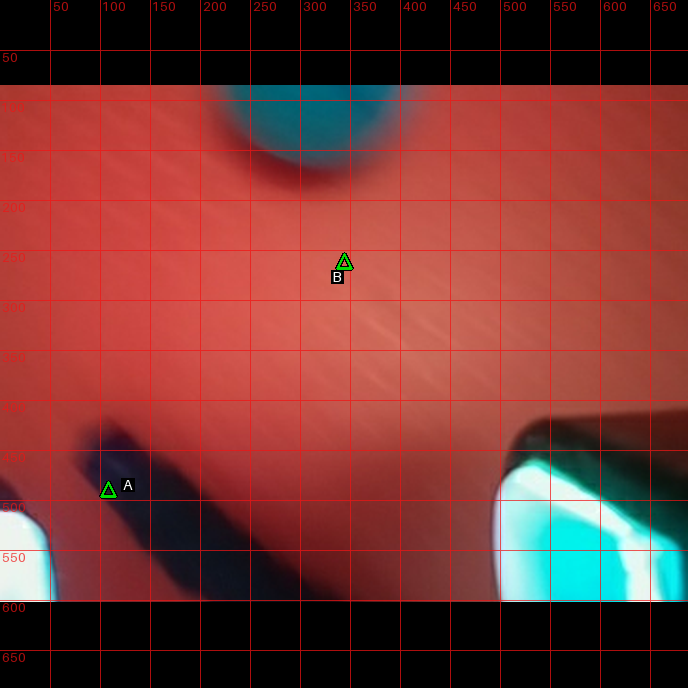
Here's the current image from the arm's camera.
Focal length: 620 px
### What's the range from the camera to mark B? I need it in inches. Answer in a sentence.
The range from the camera to mark B is 5.4 in.

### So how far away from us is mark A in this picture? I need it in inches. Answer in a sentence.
The image puts mark A at a depth of 5.2 in.

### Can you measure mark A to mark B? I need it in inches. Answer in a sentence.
Between mark A and mark B, the distance is 2.8 in.

